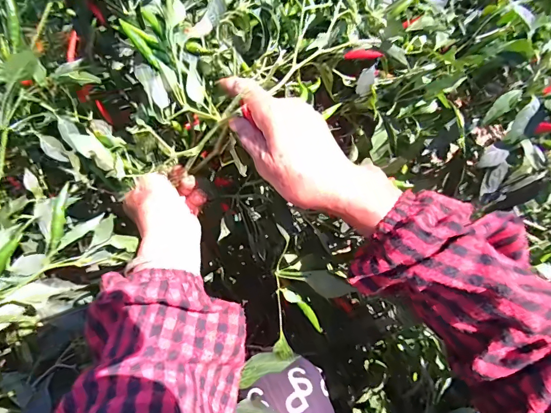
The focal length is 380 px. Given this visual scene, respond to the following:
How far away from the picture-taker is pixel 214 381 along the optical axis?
29.7 centimetres

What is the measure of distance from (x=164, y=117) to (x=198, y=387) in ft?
0.773

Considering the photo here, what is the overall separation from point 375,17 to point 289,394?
363 mm

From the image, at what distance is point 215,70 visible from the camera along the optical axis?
355mm

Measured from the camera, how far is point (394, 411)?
51.8 cm

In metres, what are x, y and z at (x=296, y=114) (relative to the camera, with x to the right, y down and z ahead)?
(0.017, -0.075, 0.313)

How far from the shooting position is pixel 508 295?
0.236m

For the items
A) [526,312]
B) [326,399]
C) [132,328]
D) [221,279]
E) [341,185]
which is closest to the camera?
[526,312]

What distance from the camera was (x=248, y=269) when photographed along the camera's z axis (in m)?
0.657

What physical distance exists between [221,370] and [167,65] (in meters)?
0.279

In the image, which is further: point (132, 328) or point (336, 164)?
point (336, 164)

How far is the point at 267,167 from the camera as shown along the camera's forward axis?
299 millimetres

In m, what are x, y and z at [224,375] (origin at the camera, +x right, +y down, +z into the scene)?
(-0.042, 0.140, 0.309)

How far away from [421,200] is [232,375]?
0.680 feet

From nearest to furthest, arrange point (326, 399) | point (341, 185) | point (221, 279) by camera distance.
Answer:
1. point (341, 185)
2. point (326, 399)
3. point (221, 279)

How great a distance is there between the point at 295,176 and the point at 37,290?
21.9 cm

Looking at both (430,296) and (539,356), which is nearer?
(539,356)

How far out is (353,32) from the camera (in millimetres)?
390

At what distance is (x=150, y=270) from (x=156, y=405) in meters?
0.098

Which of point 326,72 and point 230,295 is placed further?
point 230,295

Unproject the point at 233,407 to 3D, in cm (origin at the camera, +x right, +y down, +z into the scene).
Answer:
(-3.5, 16.4, 30.6)

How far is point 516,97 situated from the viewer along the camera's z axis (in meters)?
0.316

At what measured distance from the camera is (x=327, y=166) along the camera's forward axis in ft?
1.013
